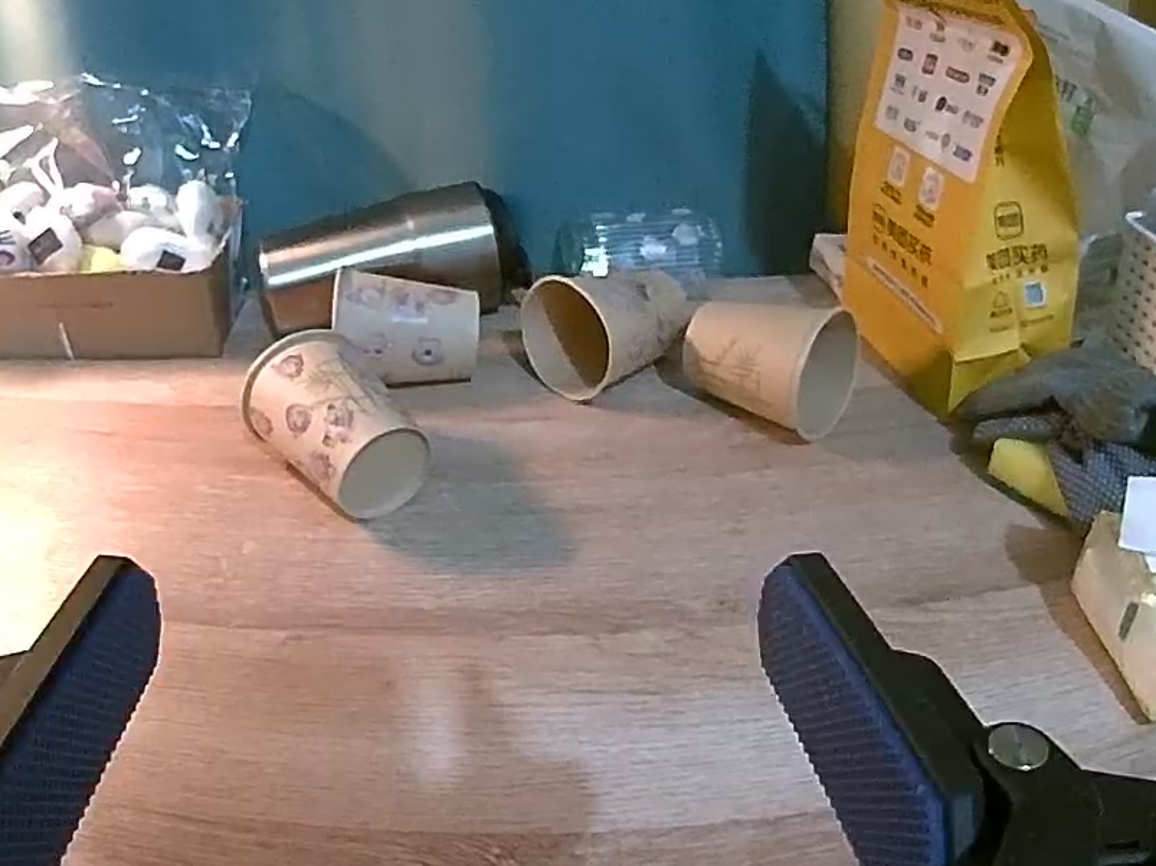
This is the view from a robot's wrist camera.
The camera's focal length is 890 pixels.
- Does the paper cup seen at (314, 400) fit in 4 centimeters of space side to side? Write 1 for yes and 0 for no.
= 0
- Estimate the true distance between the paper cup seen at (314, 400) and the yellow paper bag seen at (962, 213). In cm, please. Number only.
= 34.4
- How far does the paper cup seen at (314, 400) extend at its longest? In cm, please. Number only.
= 10.2
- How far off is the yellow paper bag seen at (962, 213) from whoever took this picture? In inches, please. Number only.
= 16.2
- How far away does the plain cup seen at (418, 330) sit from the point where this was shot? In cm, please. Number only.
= 50.1
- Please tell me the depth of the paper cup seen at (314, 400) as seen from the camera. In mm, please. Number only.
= 410
